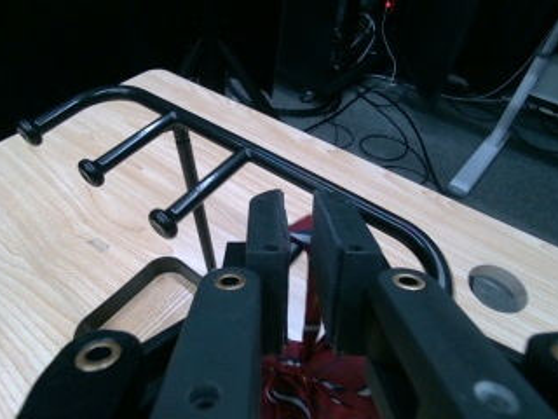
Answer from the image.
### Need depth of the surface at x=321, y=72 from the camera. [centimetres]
Roughly 156 centimetres

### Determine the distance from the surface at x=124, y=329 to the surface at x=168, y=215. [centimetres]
Roughly 20 centimetres

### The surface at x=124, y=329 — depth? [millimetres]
Roughly 291 millimetres

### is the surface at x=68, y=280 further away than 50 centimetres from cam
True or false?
False

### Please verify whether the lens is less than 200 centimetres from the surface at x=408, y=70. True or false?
True

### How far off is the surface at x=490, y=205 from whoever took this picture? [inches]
Roughly 53 inches

